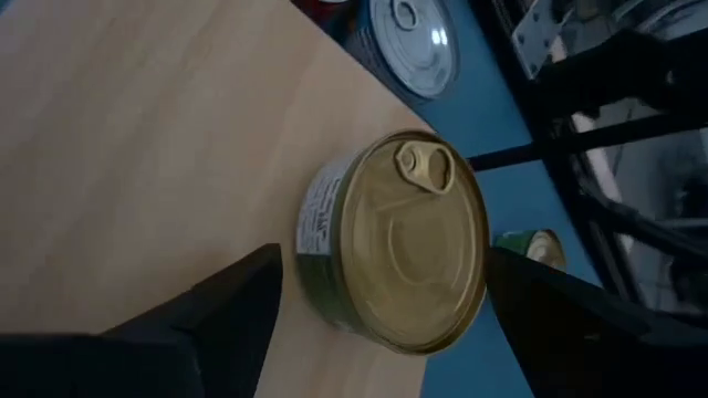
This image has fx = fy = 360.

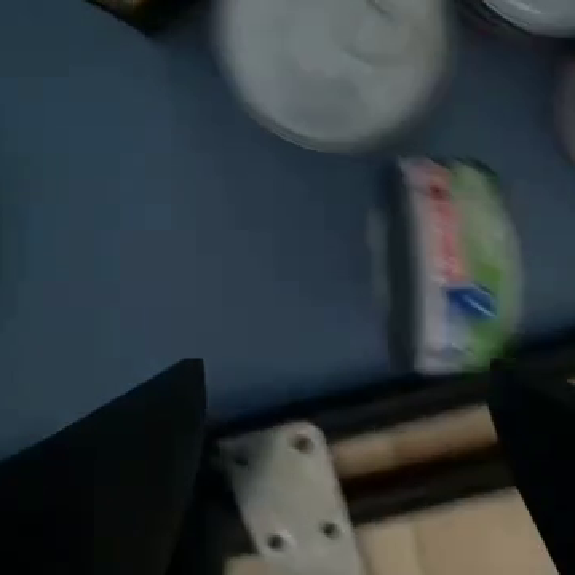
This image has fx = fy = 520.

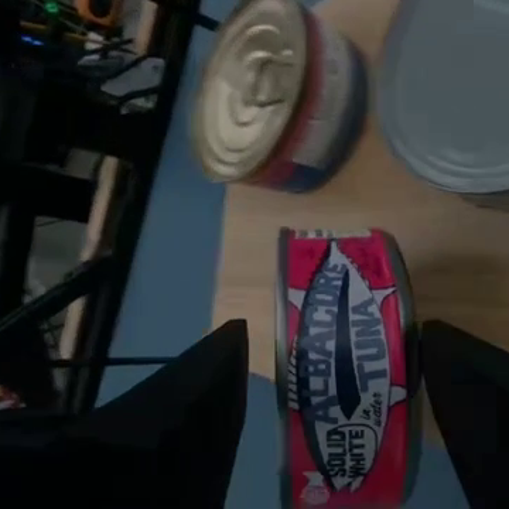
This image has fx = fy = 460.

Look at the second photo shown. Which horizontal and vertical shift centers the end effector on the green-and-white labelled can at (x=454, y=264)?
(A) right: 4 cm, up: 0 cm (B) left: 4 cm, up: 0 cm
A
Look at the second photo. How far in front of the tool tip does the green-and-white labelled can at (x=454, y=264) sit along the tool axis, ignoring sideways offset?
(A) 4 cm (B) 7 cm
B
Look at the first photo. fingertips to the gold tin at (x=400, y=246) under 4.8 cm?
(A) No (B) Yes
B
